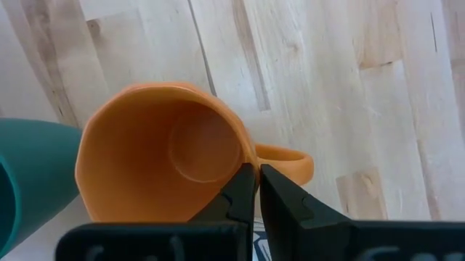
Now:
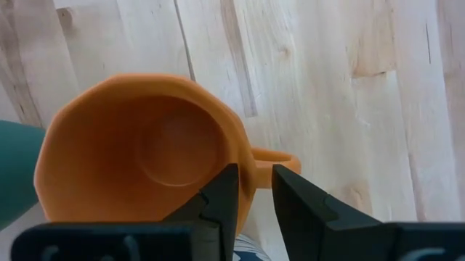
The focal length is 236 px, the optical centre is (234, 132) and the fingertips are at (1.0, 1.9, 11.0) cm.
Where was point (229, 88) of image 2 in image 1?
[243, 84]
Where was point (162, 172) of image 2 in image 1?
[192, 169]
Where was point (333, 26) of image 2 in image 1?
[339, 21]
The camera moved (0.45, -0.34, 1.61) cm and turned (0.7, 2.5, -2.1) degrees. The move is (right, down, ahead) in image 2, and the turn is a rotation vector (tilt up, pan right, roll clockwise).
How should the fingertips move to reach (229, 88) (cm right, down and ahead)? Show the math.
In image 1: (243, 84)
Lens distortion: small
Corrected for the turn = (243, 84) rotated by (-0.7, -2.5, 2.1) degrees = (234, 87)
Parallax in x = 234 - 229 = 5 px, too small to triangulate
Depth: about 19.4 cm
Right of the camera = (x - centre x) * depth / focal length = (229 - 234) * 19.4 / 236 = -0.4 cm
Down from the camera = (y - centre y) * depth / focal length = (88 - 132) * 19.4 / 236 = -3.6 cm
Offset = (right, down, depth) - fingertips = (-0.4, -3.6, 19.4) - (1.0, 1.9, 11.0) = (-1.4, -5.5, 8.4) cm
If I closed now, would that point be between the fingertips? no
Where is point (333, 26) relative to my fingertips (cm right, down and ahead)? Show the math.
In image 1: (339, 21)
Lens distortion: small
Corrected for the turn = (339, 21) rotated by (-0.7, -2.5, 2.1) degrees = (330, 30)
Parallax in y = 30 - 26 = 4 px, too small to triangulate
Depth: about 20.0 cm
Right of the camera: about 8.5 cm
Down from the camera: about -9.1 cm
Offset = (right, down, depth) - fingertips = (8.5, -9.1, 20.0) - (1.0, 1.9, 11.0) = (7.5, -11.0, 9.0) cm
If I closed now, would that point be between the fingertips? no
